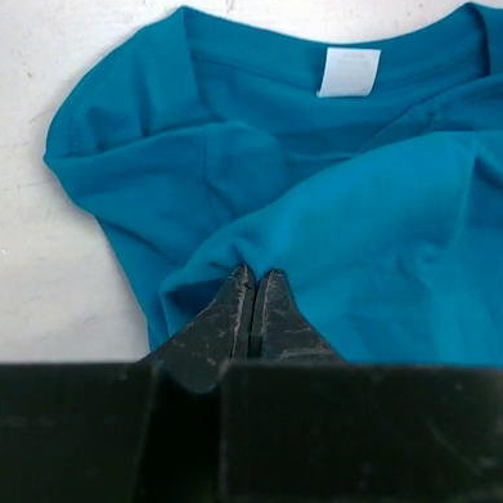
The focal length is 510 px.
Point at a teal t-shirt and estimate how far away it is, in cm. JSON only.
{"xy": [422, 206], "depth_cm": 19.2}
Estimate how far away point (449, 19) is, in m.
0.250
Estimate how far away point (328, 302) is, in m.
0.198
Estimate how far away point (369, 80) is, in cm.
23.1
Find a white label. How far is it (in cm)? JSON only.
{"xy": [350, 70], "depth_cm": 22.6}
